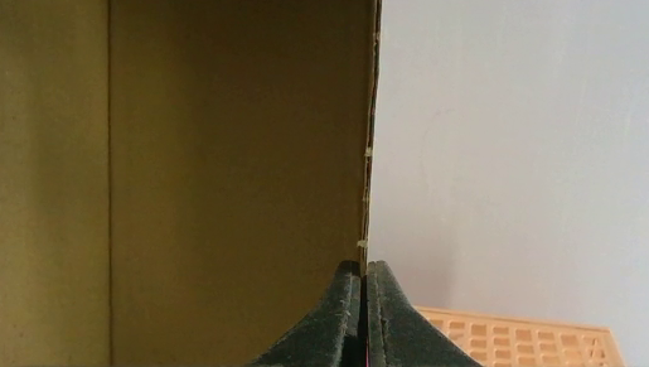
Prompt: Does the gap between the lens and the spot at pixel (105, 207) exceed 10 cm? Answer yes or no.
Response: yes

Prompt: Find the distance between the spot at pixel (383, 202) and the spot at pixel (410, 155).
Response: Taking depth into account, the spot at pixel (383, 202) and the spot at pixel (410, 155) are 6.3 cm apart.

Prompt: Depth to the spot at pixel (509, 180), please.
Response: The spot at pixel (509, 180) sits 58.3 cm from the camera.

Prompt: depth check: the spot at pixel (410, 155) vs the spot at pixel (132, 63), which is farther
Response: Of the spot at pixel (410, 155) and the spot at pixel (132, 63), the camera is farther from the spot at pixel (410, 155).

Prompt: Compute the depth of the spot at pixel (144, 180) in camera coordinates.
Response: The z-distance from the camera to the spot at pixel (144, 180) is 19.4 cm.

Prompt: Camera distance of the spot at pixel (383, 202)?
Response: The camera is separated from the spot at pixel (383, 202) by 62.6 cm.

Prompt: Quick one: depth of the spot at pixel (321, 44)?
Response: From the viewpoint of this photo, the spot at pixel (321, 44) is 17.7 cm away.

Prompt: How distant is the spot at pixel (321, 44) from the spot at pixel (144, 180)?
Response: A string stretched from the spot at pixel (144, 180) to the spot at pixel (321, 44) would measure 7.7 cm.

